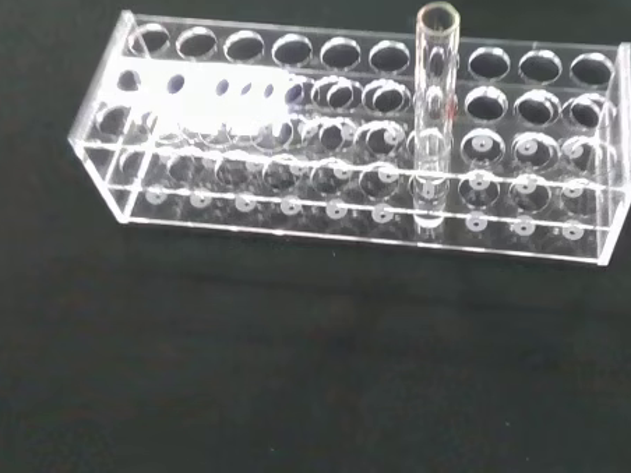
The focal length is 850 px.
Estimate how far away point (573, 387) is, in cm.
38.3
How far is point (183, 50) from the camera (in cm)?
43.2
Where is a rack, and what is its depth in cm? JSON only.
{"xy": [355, 140], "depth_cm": 39.7}
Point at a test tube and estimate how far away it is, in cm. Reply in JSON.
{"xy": [434, 110], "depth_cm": 36.2}
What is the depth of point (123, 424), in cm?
38.1
